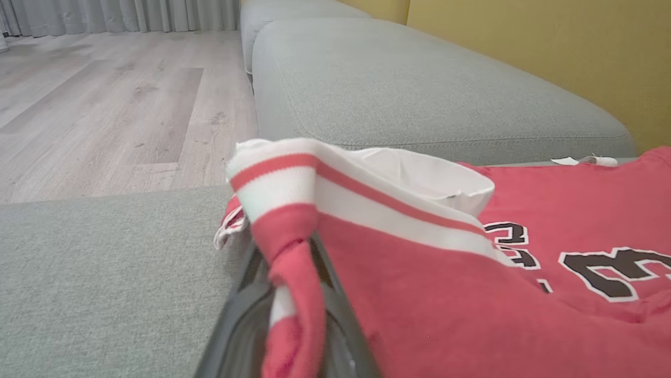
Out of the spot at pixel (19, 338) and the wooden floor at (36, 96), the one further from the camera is the wooden floor at (36, 96).
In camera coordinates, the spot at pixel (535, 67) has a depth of 86 cm.
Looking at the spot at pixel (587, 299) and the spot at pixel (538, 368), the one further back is the spot at pixel (587, 299).
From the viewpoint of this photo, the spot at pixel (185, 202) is 28 cm away.
